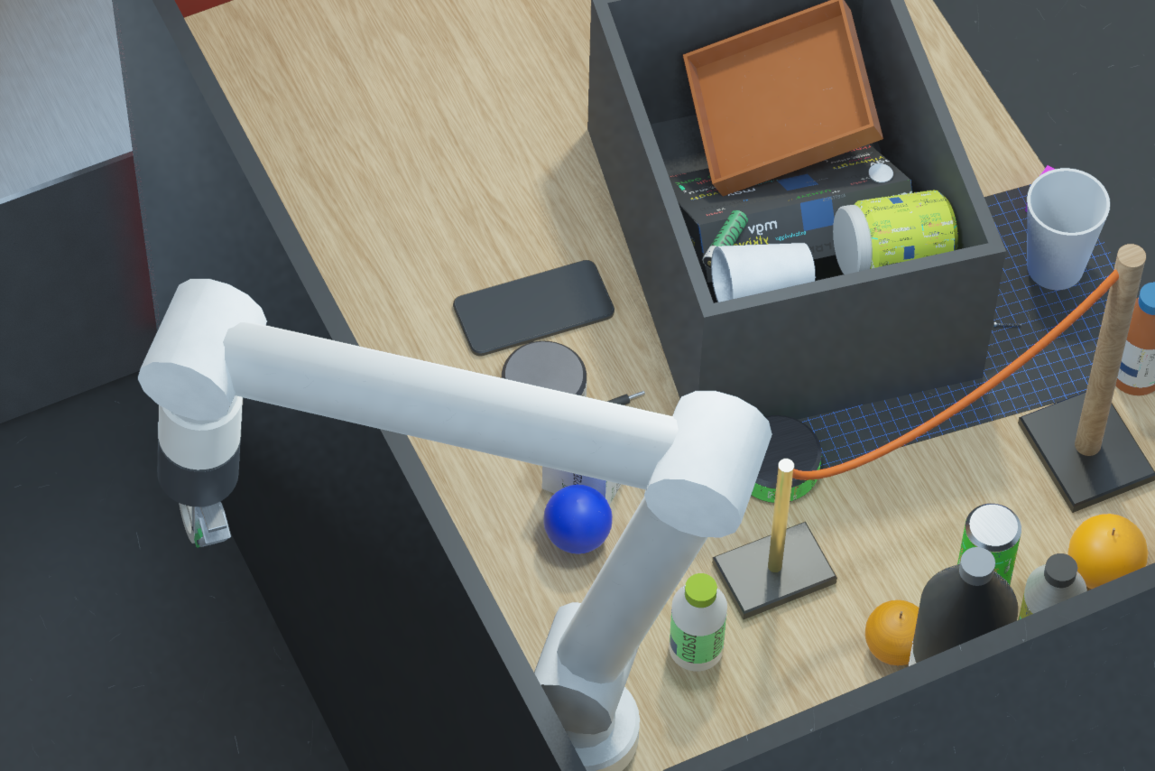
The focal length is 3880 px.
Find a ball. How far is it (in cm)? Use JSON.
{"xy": [577, 519], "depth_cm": 371.6}
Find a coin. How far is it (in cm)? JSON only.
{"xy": [881, 173], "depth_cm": 382.9}
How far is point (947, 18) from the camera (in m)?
5.078
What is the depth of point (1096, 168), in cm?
494.8
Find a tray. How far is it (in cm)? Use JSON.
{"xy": [782, 97], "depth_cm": 387.6}
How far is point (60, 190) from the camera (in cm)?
439.7
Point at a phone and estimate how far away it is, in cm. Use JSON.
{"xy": [533, 308], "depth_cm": 391.4}
